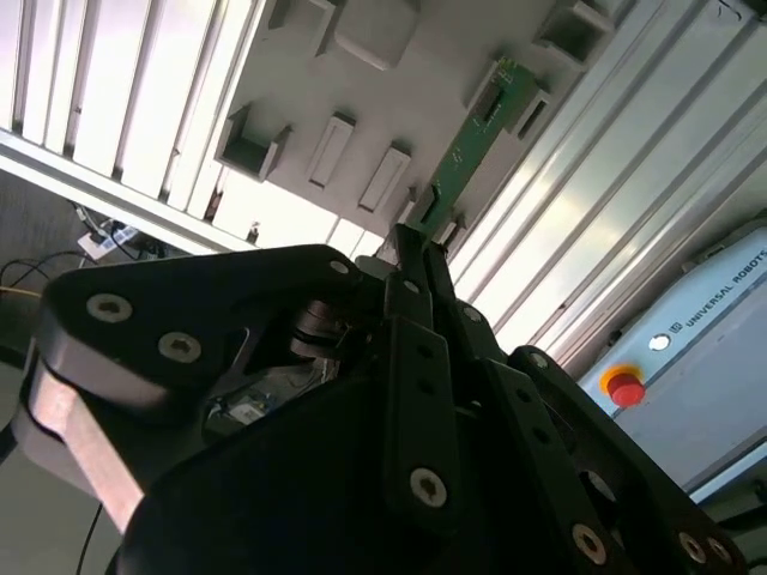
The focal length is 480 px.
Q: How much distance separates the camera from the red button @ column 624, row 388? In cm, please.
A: 40.7
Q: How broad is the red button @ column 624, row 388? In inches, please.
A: 1.1
